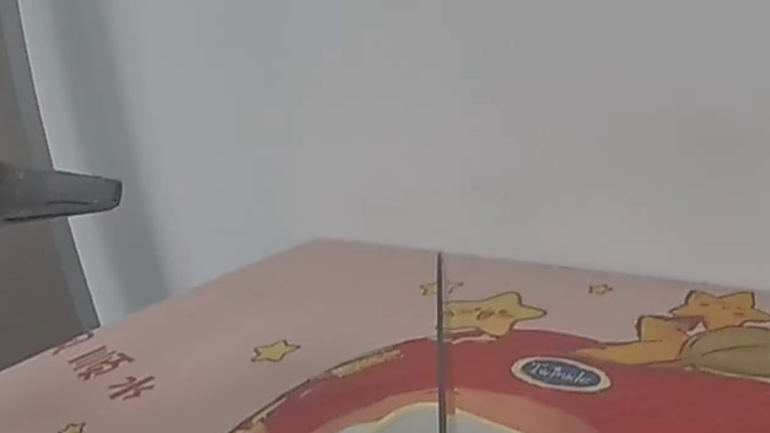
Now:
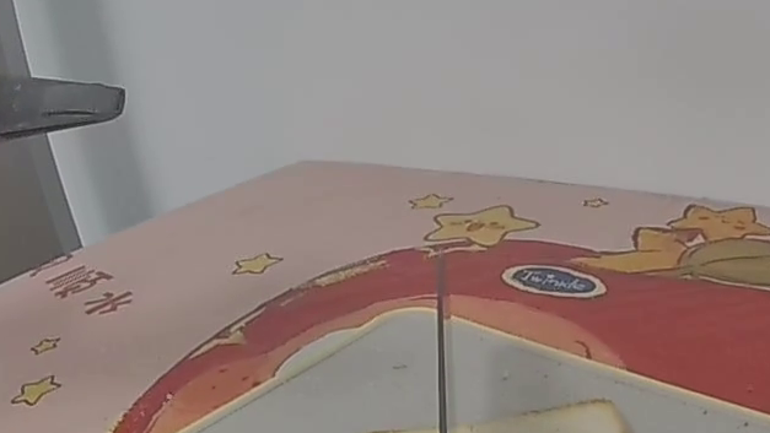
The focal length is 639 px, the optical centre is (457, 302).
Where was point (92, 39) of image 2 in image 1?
[110, 113]
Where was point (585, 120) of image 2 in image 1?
[589, 208]
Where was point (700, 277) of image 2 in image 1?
[700, 369]
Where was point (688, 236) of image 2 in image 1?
[689, 324]
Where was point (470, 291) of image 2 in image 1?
[482, 384]
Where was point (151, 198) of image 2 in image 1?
[169, 277]
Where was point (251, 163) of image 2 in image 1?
[265, 240]
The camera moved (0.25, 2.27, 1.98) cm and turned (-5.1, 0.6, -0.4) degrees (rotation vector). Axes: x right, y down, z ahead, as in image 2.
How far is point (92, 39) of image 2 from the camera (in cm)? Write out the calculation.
Match in image 1: (110, 113)
Lens distortion: too large to triangulate
Depth by eye ≈ 96.7 cm
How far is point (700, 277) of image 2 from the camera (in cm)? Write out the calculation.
Match in image 1: (700, 369)
Lens distortion: too large to triangulate
Depth by eye ≈ 35.5 cm
